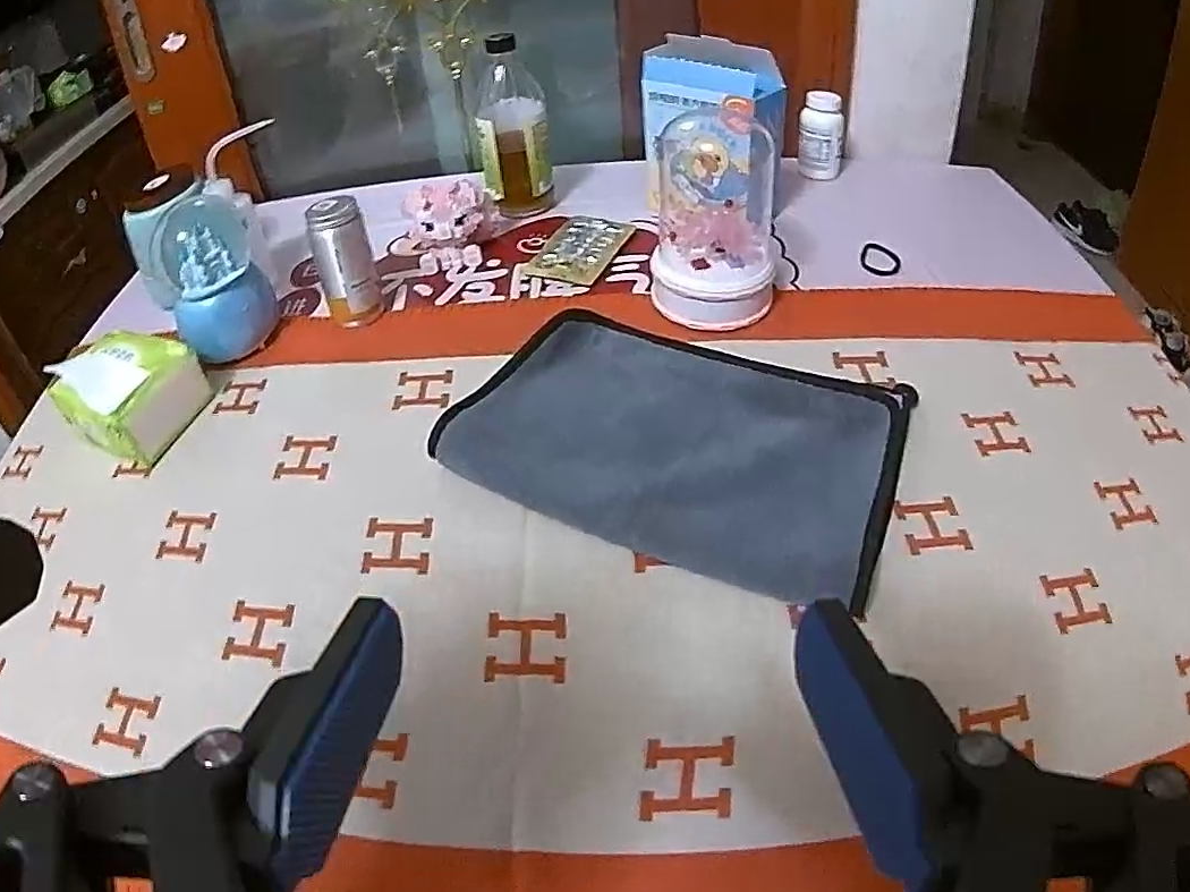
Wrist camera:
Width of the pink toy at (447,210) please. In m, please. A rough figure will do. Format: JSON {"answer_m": 0.08}
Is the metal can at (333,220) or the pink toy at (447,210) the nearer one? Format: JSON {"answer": "metal can"}
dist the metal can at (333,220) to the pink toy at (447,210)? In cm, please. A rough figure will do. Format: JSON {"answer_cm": 12}
